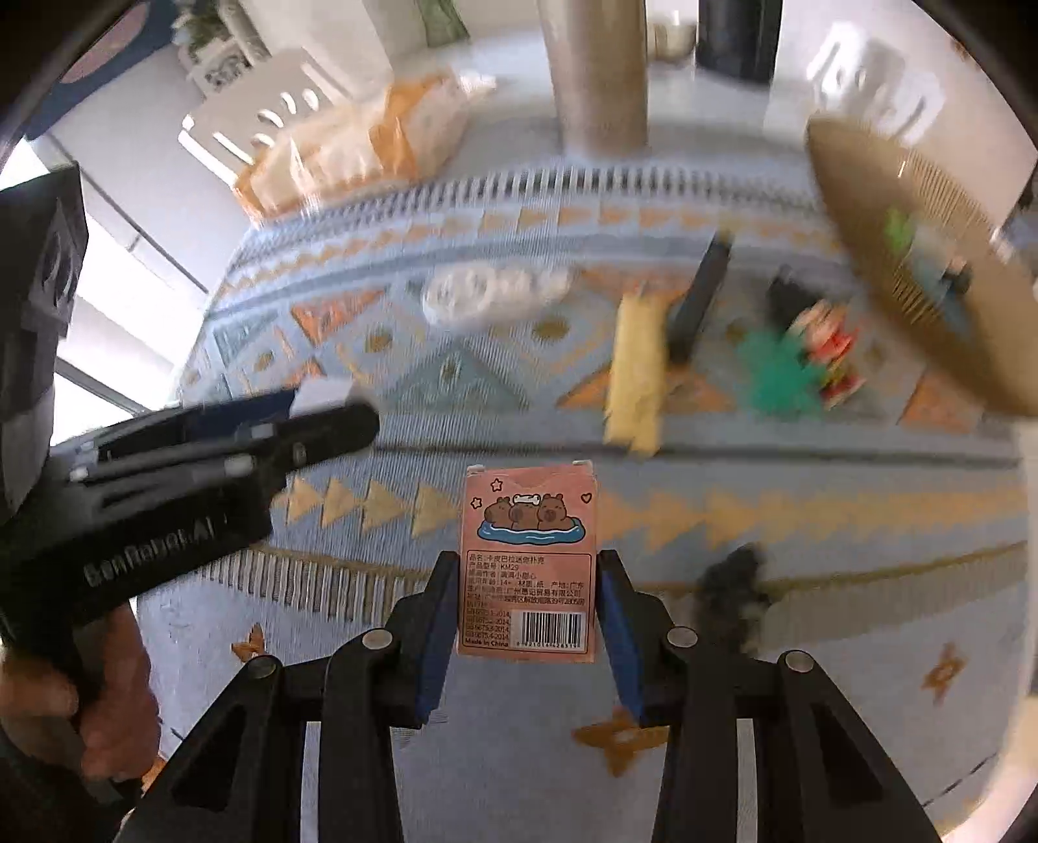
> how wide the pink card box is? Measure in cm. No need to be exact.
4
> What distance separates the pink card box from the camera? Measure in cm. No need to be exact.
11
